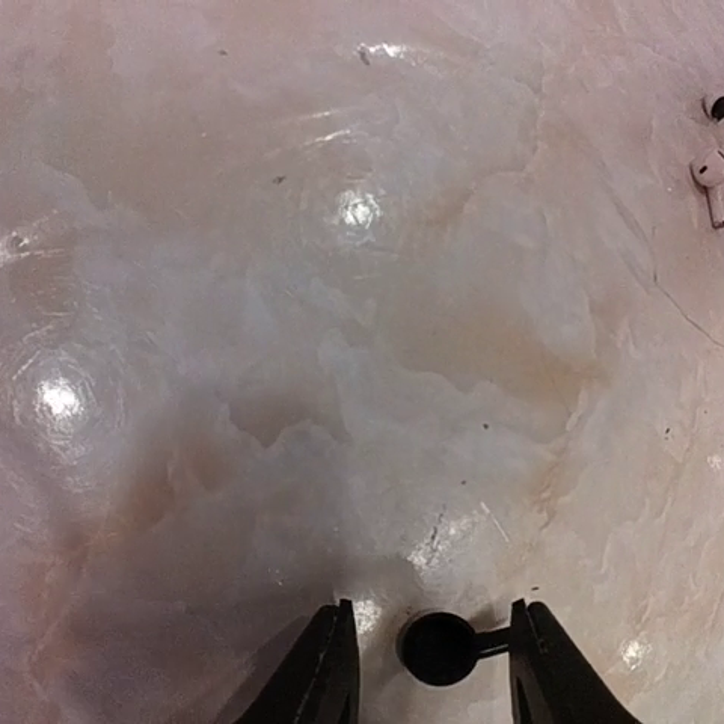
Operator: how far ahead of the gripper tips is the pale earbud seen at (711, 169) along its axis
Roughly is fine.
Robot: Approx. 141mm
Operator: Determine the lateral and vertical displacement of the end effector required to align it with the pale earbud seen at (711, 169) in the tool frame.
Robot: 117mm to the right, then 76mm up
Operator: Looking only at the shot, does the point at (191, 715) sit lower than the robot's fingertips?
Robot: Yes
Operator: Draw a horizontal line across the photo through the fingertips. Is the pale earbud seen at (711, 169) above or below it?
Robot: Above
